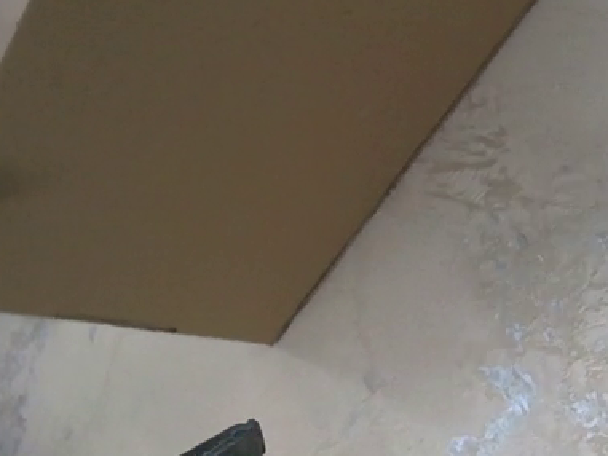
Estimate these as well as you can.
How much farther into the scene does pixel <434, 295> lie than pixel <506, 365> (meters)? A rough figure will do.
~0.04 meters.
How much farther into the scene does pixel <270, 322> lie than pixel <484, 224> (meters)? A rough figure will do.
~0.09 meters.
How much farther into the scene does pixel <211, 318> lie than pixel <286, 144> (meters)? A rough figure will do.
~0.05 meters.
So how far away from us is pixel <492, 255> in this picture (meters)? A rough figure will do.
~0.31 meters.
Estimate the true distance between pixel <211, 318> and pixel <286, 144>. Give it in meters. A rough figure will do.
~0.11 meters.
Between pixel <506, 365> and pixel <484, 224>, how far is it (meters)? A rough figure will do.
~0.07 meters.
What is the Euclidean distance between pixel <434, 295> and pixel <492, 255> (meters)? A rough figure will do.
~0.04 meters.
